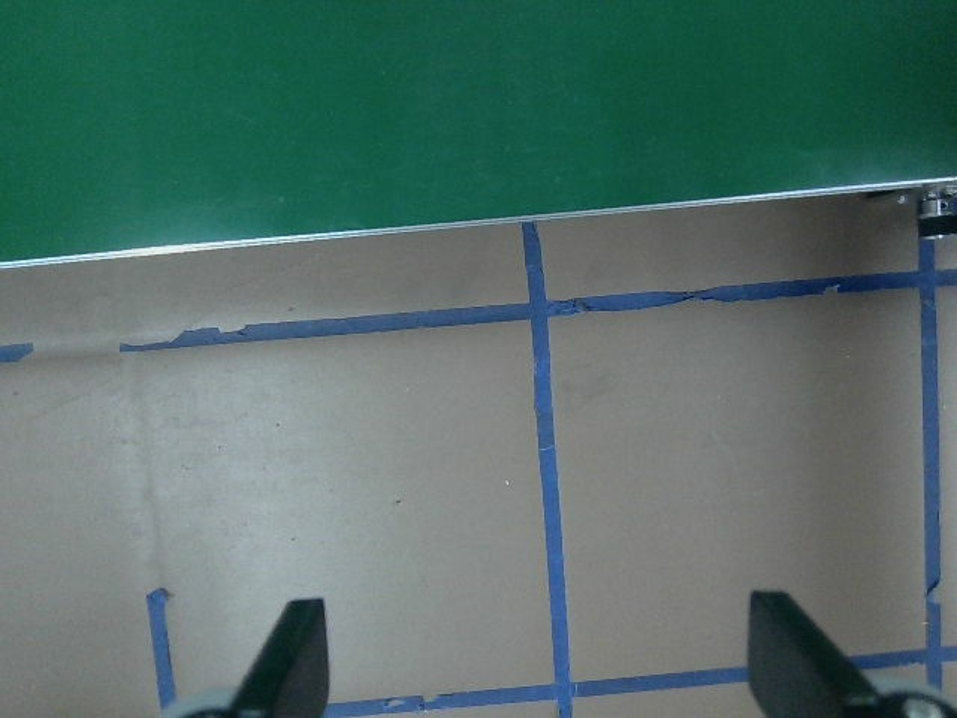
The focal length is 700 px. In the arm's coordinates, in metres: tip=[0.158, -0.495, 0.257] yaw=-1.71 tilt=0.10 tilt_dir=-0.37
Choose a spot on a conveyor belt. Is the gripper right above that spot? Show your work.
Conveyor belt: at (447, 103)
Spot straight below the gripper: (493, 445)
Offset right in the picture ≈ -0.021 m
Offset up in the picture ≈ 0.180 m
Picture right, in the arm's axes = (cos(yaw), sin(yaw)) = (cos(-1.71), sin(-1.71)) = (-0.139, -0.990)
Picture up, in the arm's axes = (-sin(yaw), cos(yaw)) = (0.990, -0.139)
Move = offset right × picture right + offset up × picture up = -0.021 × (-0.139, -0.990) + 0.180 × (0.990, -0.139) = (0.181, -0.004) m
New position = tip + move = (0.158, -0.495) + (0.181, -0.004) = (0.339, -0.499) m
Length of the move = √(0.181² + (-0.004)²) = 0.181 m
Lined up (within 0.02 m)? 0.181 ≥ 0.02, so no
